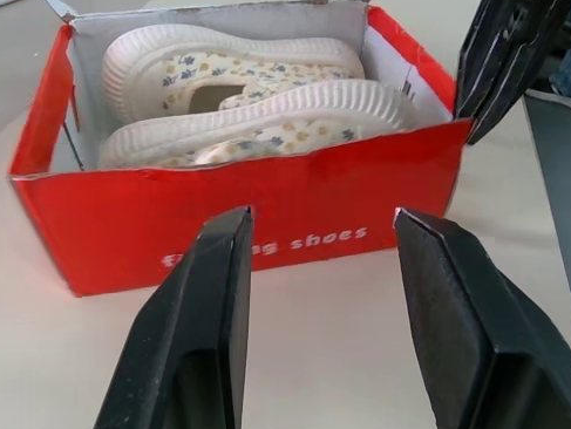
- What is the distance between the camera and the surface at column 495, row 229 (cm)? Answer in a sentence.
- The surface at column 495, row 229 appears at a camera distance of 25.1 centimetres.
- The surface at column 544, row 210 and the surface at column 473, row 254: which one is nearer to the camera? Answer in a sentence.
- In the comparison between the surface at column 544, row 210 and the surface at column 473, row 254, the closer to the camera is the surface at column 473, row 254.
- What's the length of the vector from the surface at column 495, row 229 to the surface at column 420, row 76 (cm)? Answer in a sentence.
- The Euclidean distance from the surface at column 495, row 229 to the surface at column 420, row 76 measures 9.2 centimetres.
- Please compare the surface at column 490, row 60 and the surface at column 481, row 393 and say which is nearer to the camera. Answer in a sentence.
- Of the surface at column 490, row 60 and the surface at column 481, row 393, the lower depth value goes to the surface at column 481, row 393.
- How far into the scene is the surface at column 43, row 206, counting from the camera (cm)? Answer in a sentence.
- The photo places the surface at column 43, row 206 at a depth of 16.8 centimetres.
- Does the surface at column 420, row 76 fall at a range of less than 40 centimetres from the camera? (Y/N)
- Y.
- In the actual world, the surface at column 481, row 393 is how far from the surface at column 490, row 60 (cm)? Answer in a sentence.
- Measured point to point, the surface at column 481, row 393 and the surface at column 490, row 60 are 16.0 centimetres apart.
